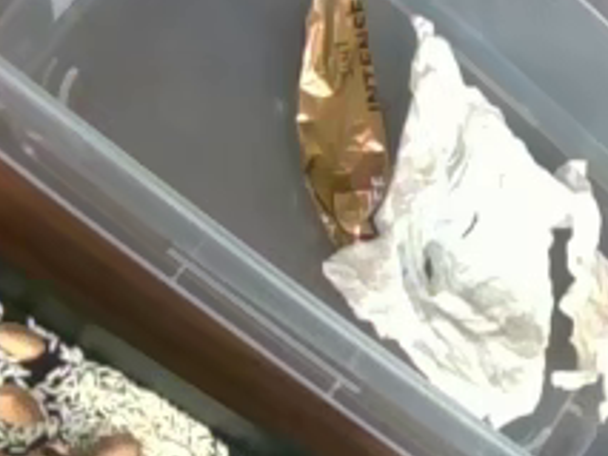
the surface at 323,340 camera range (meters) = 0.377
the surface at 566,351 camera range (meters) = 0.438
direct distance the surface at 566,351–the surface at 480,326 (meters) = 0.048
